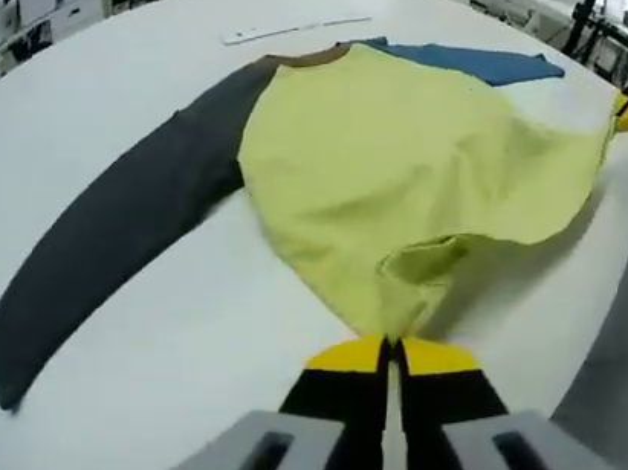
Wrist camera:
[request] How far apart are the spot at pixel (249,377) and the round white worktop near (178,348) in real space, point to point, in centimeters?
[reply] 5 centimeters
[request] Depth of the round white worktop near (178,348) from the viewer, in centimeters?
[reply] 17 centimeters
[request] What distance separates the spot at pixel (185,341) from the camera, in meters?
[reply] 0.17 meters
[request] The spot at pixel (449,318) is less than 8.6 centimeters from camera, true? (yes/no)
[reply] No
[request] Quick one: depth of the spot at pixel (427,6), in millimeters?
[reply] 610 millimeters
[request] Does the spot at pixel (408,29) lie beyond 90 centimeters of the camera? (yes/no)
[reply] No
